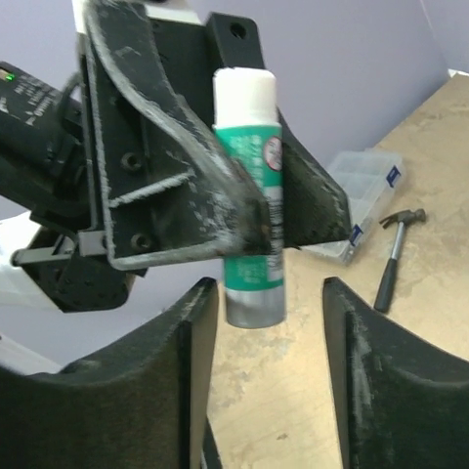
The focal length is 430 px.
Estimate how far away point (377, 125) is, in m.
0.828
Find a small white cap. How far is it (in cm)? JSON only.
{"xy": [244, 85], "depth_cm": 11.7}
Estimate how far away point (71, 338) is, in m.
0.815
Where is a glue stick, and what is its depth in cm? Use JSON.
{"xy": [247, 127], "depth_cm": 11.8}
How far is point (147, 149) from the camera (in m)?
0.157
